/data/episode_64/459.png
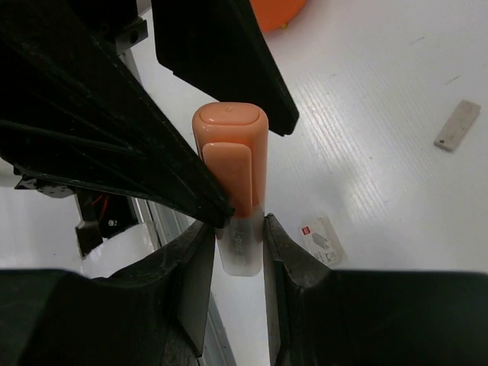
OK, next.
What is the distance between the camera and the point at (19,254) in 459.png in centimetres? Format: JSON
{"answer_cm": 56.0}
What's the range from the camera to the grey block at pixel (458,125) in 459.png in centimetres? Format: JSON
{"answer_cm": 32.1}
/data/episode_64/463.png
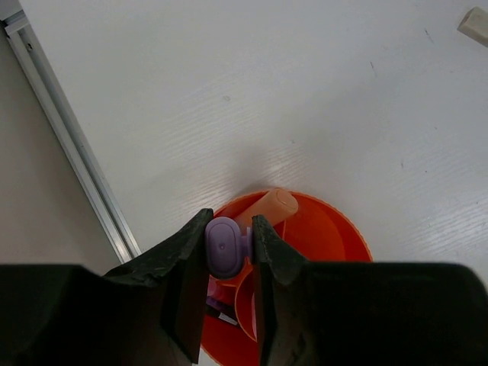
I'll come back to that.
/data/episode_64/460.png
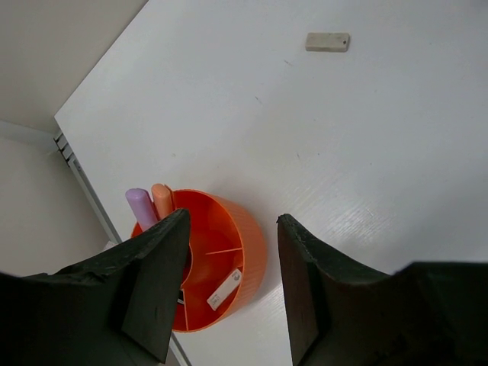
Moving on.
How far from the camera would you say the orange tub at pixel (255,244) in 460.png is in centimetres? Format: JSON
{"answer_cm": 32.9}
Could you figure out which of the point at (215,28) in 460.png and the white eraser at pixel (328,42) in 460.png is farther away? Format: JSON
{"answer": "point at (215,28) in 460.png"}
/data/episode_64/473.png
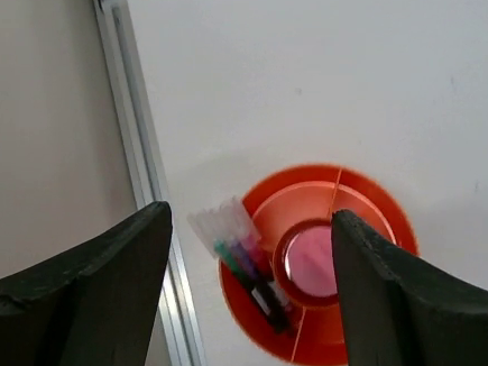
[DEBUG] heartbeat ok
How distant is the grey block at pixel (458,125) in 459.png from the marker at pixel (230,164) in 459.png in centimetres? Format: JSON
{"answer_cm": 32.8}
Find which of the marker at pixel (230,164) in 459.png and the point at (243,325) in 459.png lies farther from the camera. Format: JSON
{"answer": "point at (243,325) in 459.png"}
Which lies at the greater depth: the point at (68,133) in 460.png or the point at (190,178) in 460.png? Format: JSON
{"answer": "point at (68,133) in 460.png"}
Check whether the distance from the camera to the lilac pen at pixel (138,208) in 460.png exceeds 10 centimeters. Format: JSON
{"answer": true}
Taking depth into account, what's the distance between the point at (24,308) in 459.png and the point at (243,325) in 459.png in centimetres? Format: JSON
{"answer_cm": 39.7}
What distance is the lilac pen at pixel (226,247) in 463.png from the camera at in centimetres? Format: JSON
{"answer_cm": 12.3}
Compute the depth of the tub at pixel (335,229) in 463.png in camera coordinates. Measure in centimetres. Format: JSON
{"answer_cm": 25.1}
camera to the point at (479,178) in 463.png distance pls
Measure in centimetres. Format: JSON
{"answer_cm": 30.7}
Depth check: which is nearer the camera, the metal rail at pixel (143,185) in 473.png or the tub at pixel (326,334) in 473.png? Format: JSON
{"answer": "tub"}
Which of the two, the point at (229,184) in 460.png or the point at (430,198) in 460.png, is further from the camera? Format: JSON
{"answer": "point at (229,184) in 460.png"}
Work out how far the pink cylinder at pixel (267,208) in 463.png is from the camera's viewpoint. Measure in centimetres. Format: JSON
{"answer_cm": 20.3}
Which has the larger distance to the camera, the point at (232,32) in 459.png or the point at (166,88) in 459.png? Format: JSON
{"answer": "point at (166,88) in 459.png"}
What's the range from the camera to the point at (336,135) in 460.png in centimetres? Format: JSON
{"answer_cm": 37.0}
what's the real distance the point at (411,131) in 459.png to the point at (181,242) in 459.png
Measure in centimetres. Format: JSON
{"answer_cm": 33.3}
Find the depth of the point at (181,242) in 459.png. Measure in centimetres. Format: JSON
{"answer_cm": 10.2}
